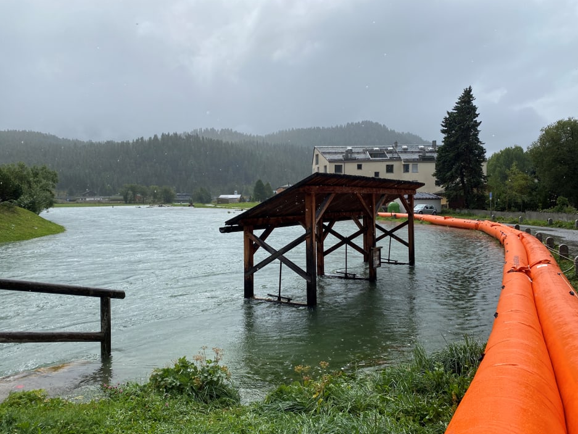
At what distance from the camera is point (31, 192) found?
43058mm

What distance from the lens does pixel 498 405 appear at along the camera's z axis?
366cm

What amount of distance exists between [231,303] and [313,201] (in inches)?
155

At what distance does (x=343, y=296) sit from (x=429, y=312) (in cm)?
286

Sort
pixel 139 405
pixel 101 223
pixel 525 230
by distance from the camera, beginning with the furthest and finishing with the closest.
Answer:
pixel 101 223 > pixel 525 230 > pixel 139 405

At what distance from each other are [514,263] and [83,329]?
1146 centimetres

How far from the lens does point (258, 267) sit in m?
12.2

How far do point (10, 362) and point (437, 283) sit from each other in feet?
39.7

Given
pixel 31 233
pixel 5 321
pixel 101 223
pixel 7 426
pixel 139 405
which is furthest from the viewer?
pixel 101 223

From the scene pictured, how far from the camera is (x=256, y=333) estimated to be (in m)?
9.71

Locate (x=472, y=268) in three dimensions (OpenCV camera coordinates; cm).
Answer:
(714, 202, 1706)

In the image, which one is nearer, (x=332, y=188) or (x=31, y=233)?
(x=332, y=188)

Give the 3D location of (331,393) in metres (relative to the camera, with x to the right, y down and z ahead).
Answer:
(0.53, 2.18, 5.42)

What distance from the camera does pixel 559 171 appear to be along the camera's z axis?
4322 cm

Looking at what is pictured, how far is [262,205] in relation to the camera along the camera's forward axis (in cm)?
1130

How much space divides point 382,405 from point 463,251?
1877 cm

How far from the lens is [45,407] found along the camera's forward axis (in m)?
4.95

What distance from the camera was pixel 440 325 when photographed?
9.83 meters

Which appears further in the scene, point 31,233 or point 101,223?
point 101,223

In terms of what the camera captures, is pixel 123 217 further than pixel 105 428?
Yes

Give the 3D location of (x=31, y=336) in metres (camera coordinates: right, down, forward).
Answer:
(-3.77, 1.74, 6.45)

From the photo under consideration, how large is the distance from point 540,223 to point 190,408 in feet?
111

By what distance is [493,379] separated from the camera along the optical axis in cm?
424
